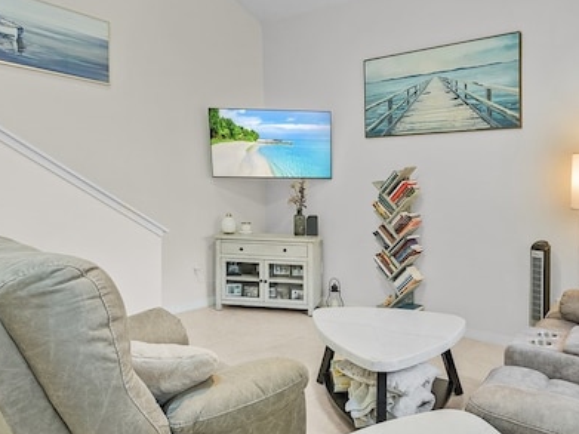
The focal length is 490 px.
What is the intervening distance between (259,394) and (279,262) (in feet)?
10.2

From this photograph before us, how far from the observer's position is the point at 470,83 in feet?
11.6

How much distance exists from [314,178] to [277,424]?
3.17m

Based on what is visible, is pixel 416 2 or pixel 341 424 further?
pixel 416 2

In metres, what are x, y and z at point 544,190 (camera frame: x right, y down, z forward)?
(1.79, -0.19, 3.19)

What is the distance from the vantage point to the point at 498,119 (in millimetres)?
3385

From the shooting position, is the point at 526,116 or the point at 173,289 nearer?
the point at 526,116

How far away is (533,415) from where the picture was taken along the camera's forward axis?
1277mm

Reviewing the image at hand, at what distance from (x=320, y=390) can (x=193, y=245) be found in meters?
2.38

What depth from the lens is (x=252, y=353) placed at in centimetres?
357

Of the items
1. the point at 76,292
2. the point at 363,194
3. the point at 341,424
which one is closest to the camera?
the point at 76,292

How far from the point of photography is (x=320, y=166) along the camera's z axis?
14.9 ft

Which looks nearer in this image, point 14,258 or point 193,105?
point 14,258

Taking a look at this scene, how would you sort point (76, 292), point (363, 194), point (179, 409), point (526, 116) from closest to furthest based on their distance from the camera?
point (76, 292) → point (179, 409) → point (526, 116) → point (363, 194)

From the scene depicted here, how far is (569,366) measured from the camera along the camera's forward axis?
1866 mm

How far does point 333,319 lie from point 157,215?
2.37m

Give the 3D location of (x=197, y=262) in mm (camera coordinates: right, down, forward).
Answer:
(-854, 432, 4865)

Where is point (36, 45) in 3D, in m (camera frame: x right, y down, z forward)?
(-1.80, -1.25, 3.75)

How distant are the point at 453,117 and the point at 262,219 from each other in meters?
2.44

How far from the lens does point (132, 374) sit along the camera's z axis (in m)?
1.28

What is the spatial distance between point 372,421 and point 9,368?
5.21 feet

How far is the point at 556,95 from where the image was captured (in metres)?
3.08

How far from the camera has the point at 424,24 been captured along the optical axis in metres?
3.78
